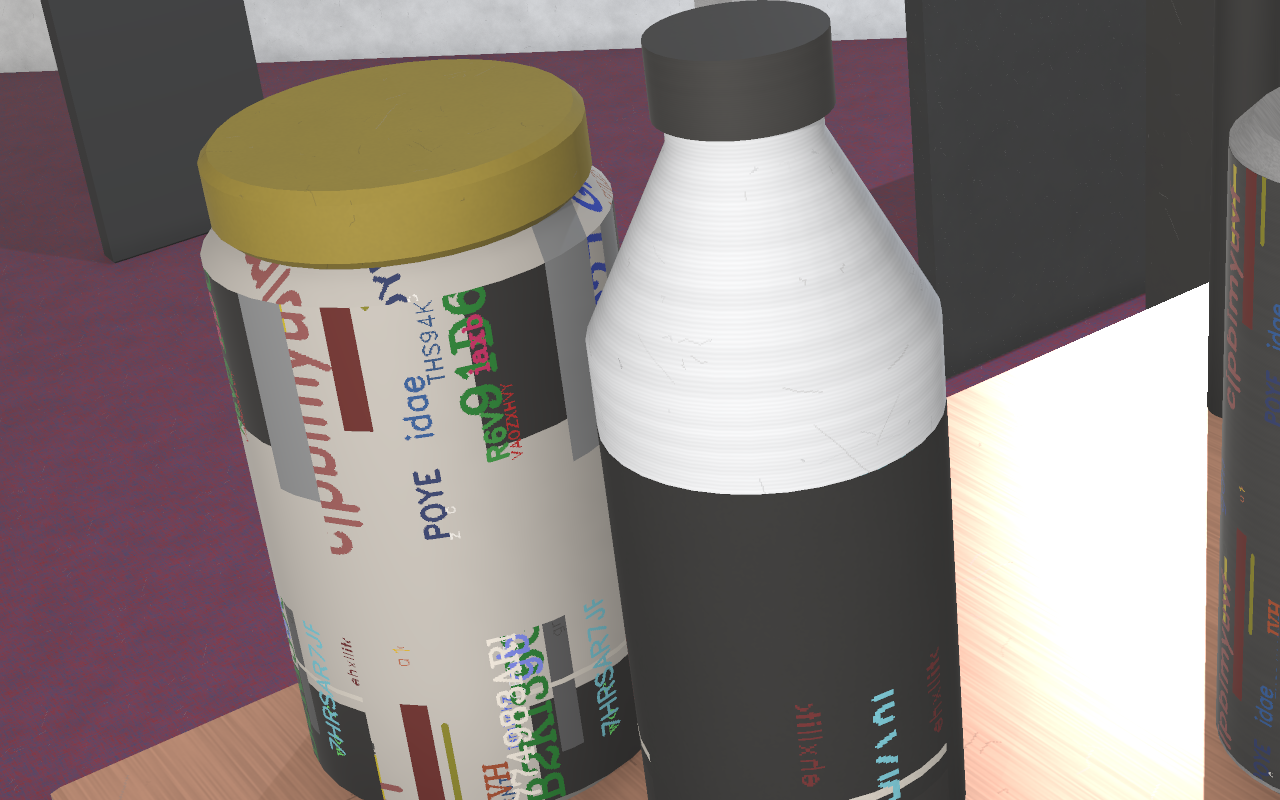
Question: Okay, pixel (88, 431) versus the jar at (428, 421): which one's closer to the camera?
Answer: The jar at (428, 421)

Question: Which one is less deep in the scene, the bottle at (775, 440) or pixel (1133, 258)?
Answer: The bottle at (775, 440)

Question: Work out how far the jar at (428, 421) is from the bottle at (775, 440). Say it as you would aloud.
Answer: Eight centimetres

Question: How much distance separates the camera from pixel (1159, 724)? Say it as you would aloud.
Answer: Forty-two centimetres

